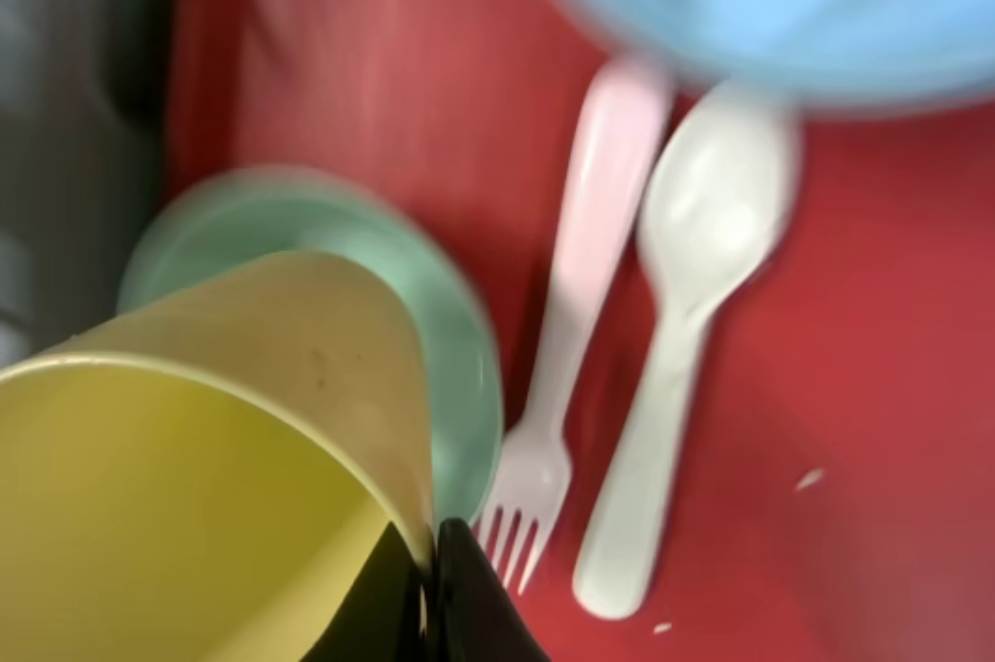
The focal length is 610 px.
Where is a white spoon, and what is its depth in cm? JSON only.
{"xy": [724, 176], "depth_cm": 15.0}
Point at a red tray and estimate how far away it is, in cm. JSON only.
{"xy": [408, 88], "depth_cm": 18.3}
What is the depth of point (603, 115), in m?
0.158
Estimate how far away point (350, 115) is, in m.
0.191
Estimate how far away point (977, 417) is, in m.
0.151
